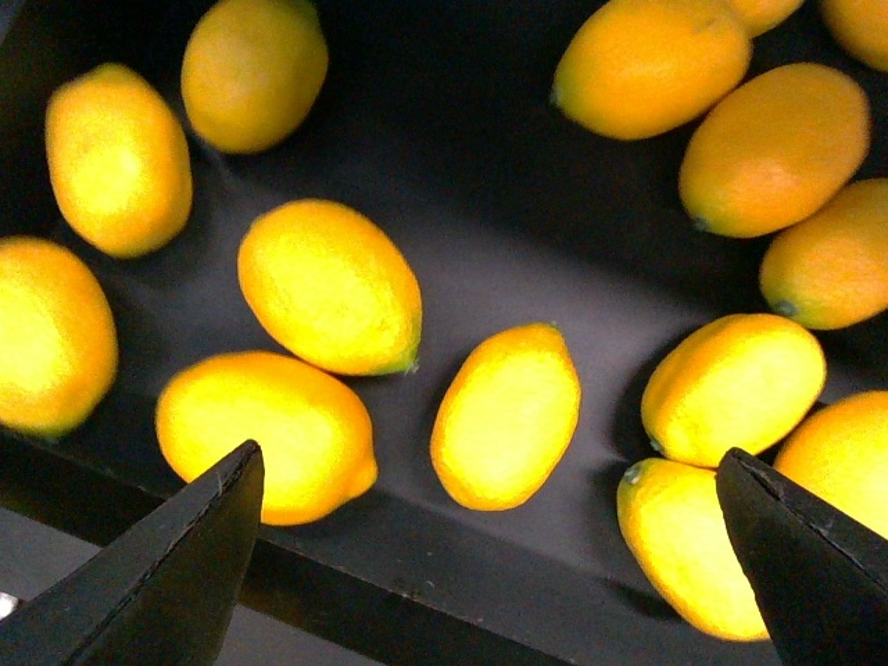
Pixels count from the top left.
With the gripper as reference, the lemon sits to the right.
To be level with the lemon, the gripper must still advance 9.2 cm.
